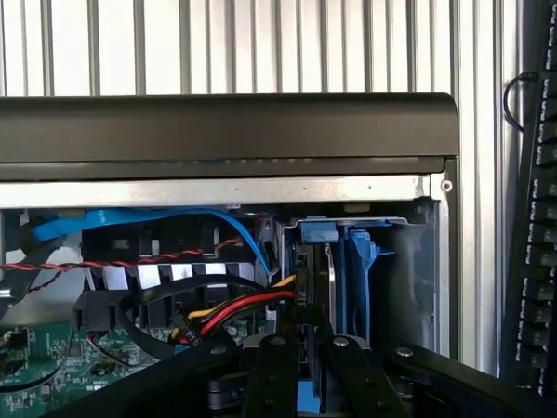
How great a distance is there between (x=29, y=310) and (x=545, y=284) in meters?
0.440

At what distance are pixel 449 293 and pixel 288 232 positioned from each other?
0.077 metres

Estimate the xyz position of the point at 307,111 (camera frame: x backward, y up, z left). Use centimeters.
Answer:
(-15.6, 4.2, -1.2)

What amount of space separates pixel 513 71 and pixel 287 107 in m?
0.292

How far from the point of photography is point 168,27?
327mm

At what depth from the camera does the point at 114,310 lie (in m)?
0.224

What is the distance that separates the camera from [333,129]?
0.155m

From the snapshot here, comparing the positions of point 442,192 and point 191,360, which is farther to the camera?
point 442,192

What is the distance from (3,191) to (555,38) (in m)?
0.403

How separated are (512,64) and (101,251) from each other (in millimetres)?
380

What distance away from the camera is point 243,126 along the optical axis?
15.4cm

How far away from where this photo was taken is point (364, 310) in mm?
199

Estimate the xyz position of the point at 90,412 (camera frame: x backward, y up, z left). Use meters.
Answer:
(-0.070, -0.040, 0.037)

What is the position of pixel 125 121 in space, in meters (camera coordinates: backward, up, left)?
(-0.151, 0.037, 0.064)

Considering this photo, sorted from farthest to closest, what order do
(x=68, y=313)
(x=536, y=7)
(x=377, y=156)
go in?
(x=536, y=7) > (x=68, y=313) > (x=377, y=156)

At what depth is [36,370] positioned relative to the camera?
298 millimetres

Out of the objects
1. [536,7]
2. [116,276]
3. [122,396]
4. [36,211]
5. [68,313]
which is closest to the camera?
[122,396]

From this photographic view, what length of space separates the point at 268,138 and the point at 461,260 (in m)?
0.268

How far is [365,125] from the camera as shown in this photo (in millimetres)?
156

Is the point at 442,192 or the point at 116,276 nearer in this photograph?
the point at 442,192

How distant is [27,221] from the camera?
17.9 cm

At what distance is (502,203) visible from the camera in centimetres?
34.3

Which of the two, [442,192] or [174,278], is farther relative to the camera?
[174,278]
